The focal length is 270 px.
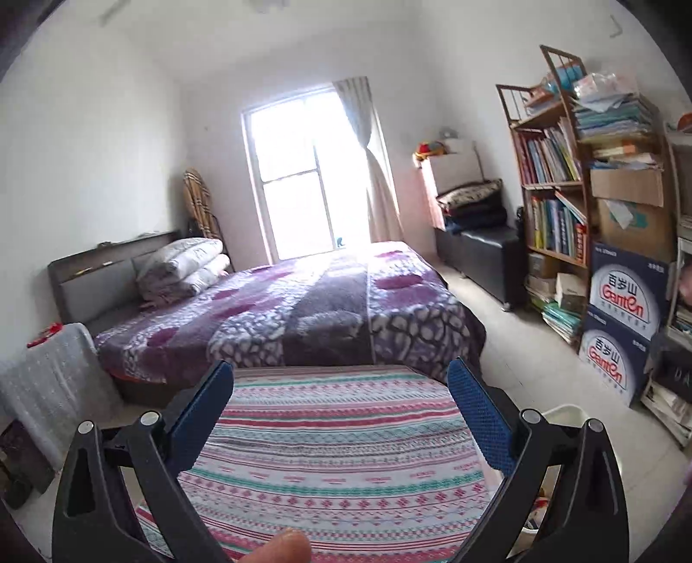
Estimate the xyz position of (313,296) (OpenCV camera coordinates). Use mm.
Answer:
(-104, 35, 1016)

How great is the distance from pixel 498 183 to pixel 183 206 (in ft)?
9.845

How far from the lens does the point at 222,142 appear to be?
253.5cm

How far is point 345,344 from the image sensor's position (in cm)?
72.9

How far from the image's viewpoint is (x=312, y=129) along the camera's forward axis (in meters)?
2.499

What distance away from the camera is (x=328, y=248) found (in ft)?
9.418

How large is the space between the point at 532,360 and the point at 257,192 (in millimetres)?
2845

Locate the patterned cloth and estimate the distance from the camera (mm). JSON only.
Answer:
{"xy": [337, 451], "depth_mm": 416}

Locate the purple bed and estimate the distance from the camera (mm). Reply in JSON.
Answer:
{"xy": [303, 312], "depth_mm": 881}

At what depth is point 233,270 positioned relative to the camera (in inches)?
114.96

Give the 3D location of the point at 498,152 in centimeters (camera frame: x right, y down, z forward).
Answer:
(116.4, -99.6, 153.9)

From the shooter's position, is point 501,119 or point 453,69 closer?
point 501,119

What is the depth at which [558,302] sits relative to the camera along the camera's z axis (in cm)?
84.8

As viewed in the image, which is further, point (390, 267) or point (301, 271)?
point (301, 271)

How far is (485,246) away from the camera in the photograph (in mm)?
1352

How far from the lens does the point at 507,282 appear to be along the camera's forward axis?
3.921ft

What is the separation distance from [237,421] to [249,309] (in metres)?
0.607

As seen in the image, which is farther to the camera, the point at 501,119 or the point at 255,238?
the point at 255,238

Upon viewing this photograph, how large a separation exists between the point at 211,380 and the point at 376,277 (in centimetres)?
106.2
